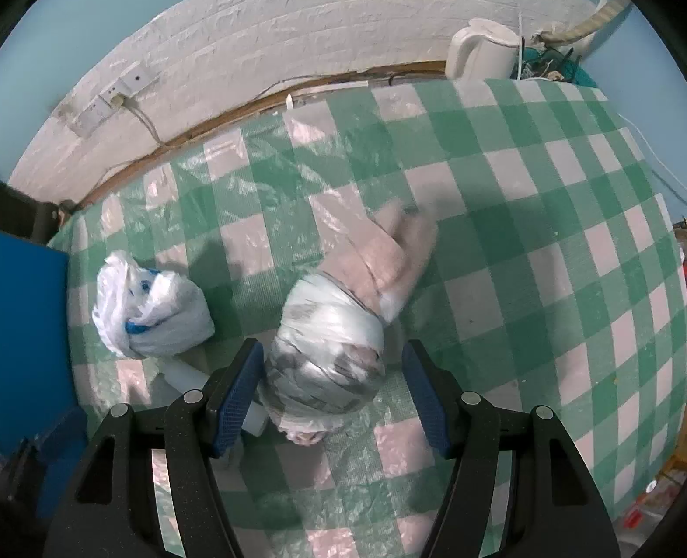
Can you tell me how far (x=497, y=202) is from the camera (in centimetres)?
14.3

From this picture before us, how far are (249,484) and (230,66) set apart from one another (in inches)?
30.33

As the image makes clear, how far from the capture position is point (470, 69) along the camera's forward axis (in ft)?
1.339

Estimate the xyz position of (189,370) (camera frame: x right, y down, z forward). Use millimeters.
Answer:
(-91, 55, 135)

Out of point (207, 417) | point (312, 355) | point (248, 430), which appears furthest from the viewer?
point (248, 430)

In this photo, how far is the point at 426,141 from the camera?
14.7 centimetres

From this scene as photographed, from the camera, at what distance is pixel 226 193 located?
15.6 centimetres

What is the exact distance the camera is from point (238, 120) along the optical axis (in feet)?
2.078

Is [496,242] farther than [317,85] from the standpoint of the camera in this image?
No

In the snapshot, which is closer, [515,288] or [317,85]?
[515,288]

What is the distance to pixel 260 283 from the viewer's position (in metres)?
0.152

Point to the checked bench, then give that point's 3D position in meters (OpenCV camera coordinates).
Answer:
(542, 204), at (0.132, -0.049, 0.139)

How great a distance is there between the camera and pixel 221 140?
0.152m

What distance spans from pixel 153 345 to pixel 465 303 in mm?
179

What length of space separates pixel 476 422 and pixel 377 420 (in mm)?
82

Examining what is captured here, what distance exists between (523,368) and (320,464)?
0.131m

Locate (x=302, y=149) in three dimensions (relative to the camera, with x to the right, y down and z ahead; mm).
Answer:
(-24, -80, 151)

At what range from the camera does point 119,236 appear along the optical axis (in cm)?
15.9
